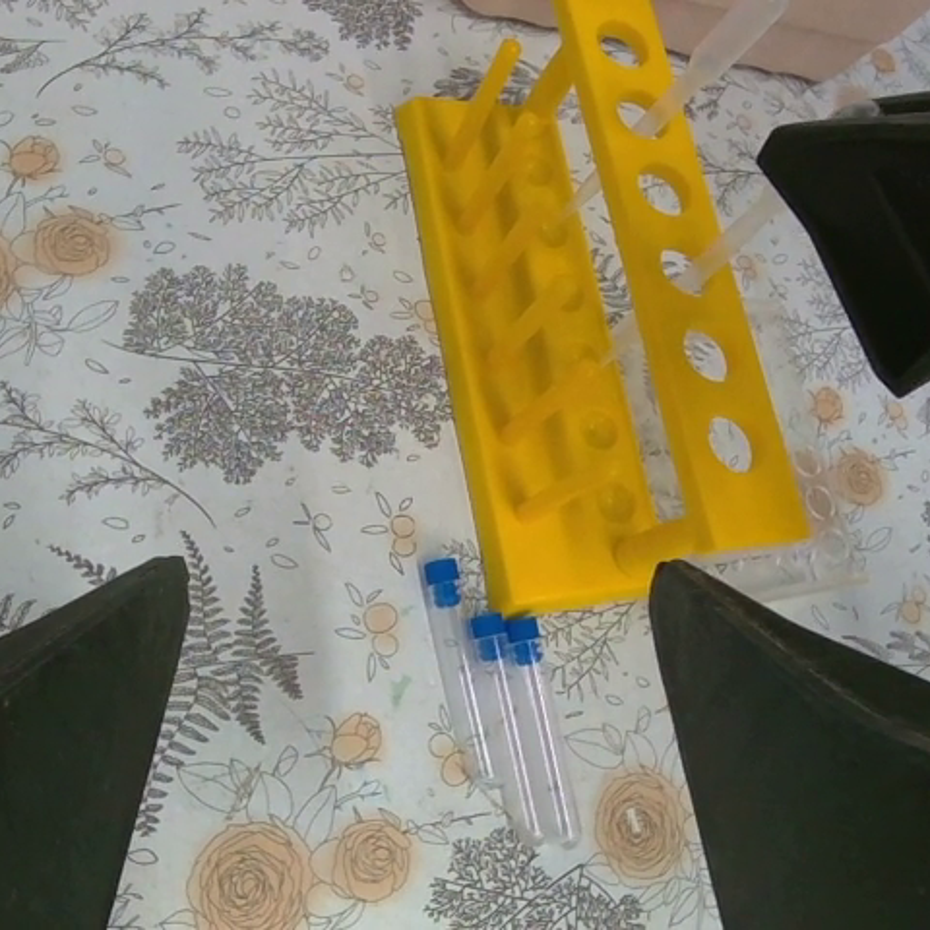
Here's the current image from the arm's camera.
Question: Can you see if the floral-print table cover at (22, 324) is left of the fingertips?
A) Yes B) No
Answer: A

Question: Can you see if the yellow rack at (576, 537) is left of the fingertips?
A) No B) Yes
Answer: A

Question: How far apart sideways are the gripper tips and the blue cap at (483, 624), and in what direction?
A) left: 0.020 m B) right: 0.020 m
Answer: B

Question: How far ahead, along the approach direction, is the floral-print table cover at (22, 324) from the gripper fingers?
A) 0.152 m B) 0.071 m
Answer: A

